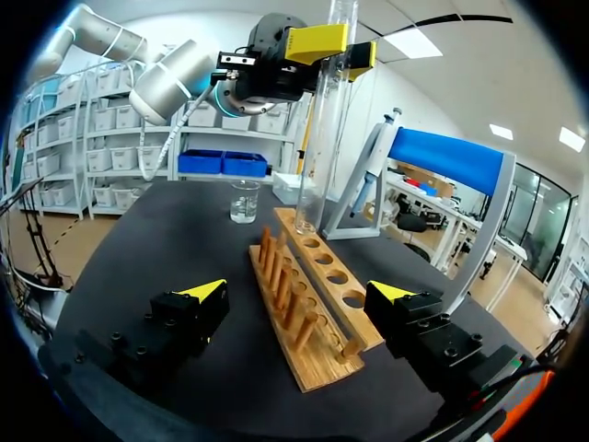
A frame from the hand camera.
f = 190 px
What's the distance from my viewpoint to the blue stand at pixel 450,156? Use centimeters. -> 21.4 centimetres
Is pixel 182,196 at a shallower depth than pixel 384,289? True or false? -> False
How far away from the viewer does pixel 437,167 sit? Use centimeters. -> 23.3 centimetres
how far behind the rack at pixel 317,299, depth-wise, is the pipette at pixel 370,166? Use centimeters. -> 9.0 centimetres
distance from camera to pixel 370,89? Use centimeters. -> 237.7 centimetres
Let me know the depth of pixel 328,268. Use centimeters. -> 18.2 centimetres
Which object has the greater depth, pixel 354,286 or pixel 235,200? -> Pixel 235,200
